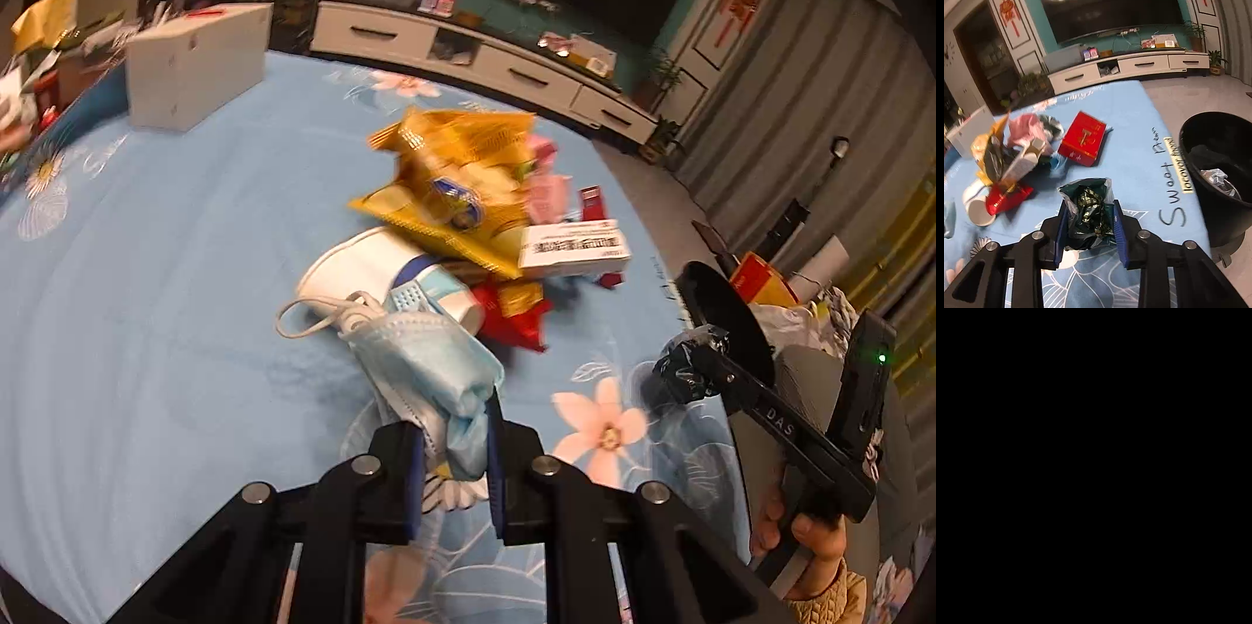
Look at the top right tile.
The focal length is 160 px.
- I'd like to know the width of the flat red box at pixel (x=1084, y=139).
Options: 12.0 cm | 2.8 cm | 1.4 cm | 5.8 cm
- 5.8 cm
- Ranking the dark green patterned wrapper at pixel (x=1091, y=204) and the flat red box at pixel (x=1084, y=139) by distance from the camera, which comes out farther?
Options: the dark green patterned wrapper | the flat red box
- the flat red box
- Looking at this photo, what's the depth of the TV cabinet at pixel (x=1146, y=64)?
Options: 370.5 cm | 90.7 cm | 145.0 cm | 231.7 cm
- 145.0 cm
